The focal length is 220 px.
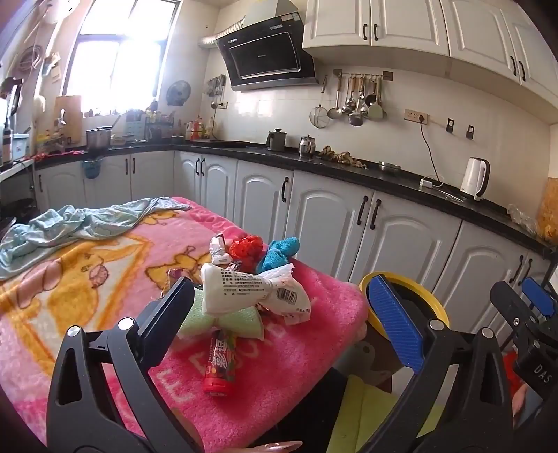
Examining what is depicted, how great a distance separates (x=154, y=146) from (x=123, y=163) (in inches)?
12.26

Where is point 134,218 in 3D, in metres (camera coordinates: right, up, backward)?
(-0.436, 0.010, -0.543)

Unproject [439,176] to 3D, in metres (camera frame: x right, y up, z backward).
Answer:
(0.979, 0.278, -1.016)

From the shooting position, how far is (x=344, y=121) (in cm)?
132.5

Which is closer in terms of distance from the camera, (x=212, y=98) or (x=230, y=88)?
(x=230, y=88)

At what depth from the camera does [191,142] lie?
5.365 ft

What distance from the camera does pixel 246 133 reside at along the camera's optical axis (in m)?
1.864

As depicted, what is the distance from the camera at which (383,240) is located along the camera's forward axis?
82.1 cm

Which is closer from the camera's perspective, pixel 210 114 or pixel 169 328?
pixel 169 328

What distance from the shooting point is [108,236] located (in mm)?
431

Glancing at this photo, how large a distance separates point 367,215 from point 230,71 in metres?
1.808

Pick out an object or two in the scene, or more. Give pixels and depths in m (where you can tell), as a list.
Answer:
- blue cloth [281, 254]
- twisted white wrapper [255, 289]: 0.263 m
- red tube wrapper [221, 362]: 0.201 m
- pink blanket [105, 278]: 0.305 m
- green sponge [209, 322]: 0.242 m
- crumpled light-blue cloth [70, 226]

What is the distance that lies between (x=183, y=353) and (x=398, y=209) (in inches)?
32.65

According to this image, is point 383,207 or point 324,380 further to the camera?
point 383,207

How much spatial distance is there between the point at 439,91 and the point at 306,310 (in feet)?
4.799

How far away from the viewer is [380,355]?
0.366m

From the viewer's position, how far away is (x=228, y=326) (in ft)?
0.832

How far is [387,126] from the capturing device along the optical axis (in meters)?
1.156
